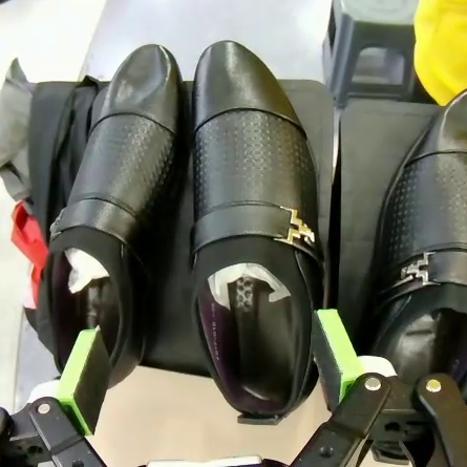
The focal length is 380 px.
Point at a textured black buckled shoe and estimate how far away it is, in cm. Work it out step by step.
Pixel: (130, 168)
Opposite edges: (69, 199), (159, 220)
Size in the image = √((159 − 69)² + (220 − 199)²) = 92 px
Physical size ≈ 6.6 cm
Depth = focal length × physical size ÷ size in the image = 380 × 6.6 ÷ 92 = 27.3 cm
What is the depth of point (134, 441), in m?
0.377
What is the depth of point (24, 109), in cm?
70.4
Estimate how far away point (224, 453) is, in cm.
35.2
